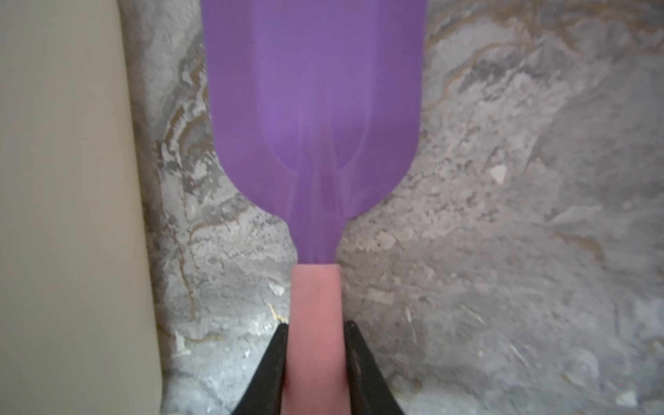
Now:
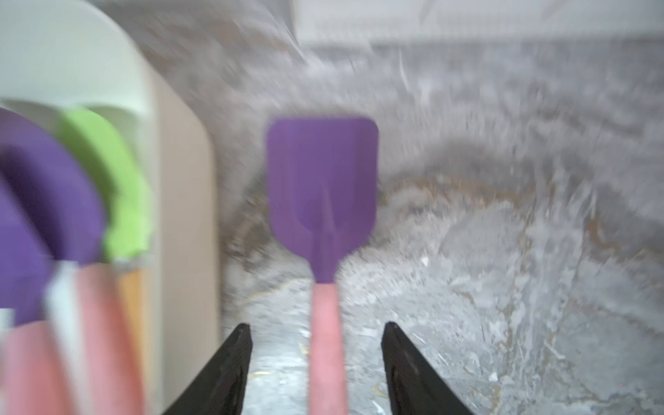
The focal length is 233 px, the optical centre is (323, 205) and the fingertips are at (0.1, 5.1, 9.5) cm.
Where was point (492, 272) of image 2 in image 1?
[658, 197]
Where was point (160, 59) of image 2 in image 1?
out of view
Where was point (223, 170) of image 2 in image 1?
[141, 31]
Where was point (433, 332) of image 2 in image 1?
[503, 307]
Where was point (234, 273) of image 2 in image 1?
[172, 194]
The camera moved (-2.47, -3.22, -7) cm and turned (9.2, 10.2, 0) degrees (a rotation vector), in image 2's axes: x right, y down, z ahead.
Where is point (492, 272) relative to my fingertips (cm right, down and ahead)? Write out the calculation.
In image 1: (658, 197)
Lens distortion: small
With the camera's turn undone = (658, 197) rotated by (-9.2, -10.2, 0) degrees = (557, 233)
Parallax in x = 557 - 492 = 65 px
Pixels from centre = 557 - 323 = 234 px
Depth = (focal length × move right - pixels from centre × move ahead) / parallax = (233 × (-2.47) - 234 × (-7)) / 65 = (-575.51 - (-1638)) / 65 = 1062.49 / 65 = 16.3 cm
Right of the camera ≈ 11.9 cm
Down from the camera ≈ 4.4 cm
Offset = (right, down, depth) - fingertips = (11.9, 4.4, 16.3) - (0.1, 5.1, 9.5) = (11.8, -0.7, 6.8) cm
Would closing now pinch that exact spot? no
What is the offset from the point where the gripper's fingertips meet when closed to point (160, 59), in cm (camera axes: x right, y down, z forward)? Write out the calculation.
In image 1: out of view, so can't triangulate
Depth by eye ≈ 16.9 cm
Right of the camera ≈ -11.8 cm
Down from the camera ≈ -9.9 cm
Offset = (right, down, depth) - fingertips = (-11.8, -9.9, 16.9) - (0.1, 5.1, 9.5) = (-11.9, -15.0, 7.4) cm
Would closing now pinch that exact spot? no
